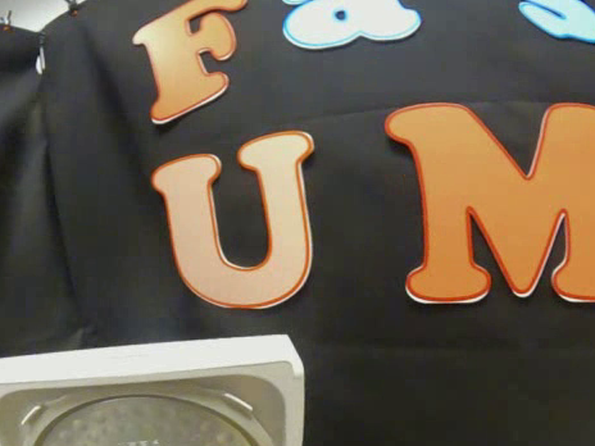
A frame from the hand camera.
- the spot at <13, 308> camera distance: 66.3 cm.
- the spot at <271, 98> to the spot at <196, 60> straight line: 20.1 cm.
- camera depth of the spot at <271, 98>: 69.3 cm.
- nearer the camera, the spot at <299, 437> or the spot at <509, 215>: The spot at <299, 437>.
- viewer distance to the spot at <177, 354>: 22.8 cm.
